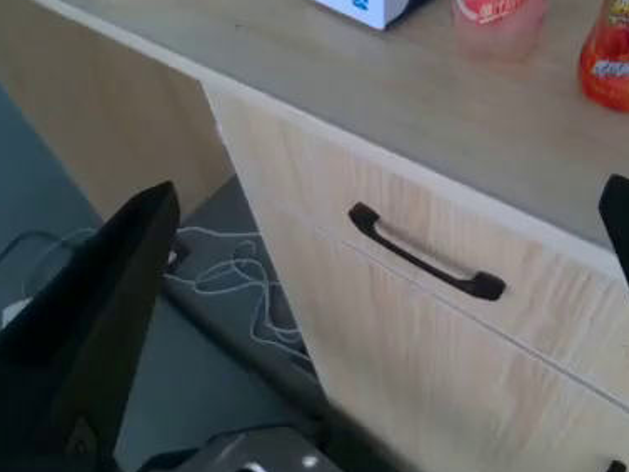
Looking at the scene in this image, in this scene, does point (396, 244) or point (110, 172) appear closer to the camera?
point (396, 244)

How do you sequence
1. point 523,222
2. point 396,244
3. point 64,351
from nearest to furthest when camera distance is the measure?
point 64,351 < point 523,222 < point 396,244

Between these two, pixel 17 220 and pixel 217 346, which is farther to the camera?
pixel 17 220

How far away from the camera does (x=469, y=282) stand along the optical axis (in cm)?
38.7

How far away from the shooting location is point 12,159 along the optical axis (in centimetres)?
181.3

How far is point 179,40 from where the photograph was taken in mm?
466

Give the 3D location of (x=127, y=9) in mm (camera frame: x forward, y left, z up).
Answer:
(509, 170, 208)

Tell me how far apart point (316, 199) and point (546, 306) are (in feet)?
0.69

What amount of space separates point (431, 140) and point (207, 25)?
236 millimetres

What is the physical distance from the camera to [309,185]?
0.47 metres

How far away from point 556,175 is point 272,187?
28.0cm

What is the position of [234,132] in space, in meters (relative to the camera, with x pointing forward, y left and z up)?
(0.484, 0.070, 0.090)

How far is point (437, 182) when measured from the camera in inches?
13.36

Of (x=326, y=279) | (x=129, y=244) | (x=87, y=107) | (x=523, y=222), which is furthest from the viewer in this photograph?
(x=87, y=107)

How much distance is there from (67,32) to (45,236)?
0.68 metres

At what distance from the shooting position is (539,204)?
313 mm

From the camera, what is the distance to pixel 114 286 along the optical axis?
9.2 centimetres

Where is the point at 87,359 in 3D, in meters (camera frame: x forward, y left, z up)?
(0.082, 0.032, -0.018)

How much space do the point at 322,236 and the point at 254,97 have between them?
17.4cm

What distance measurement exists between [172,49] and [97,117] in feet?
3.00

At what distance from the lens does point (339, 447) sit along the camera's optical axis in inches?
48.88

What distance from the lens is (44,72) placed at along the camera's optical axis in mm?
1156

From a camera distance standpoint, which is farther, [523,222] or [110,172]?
[110,172]
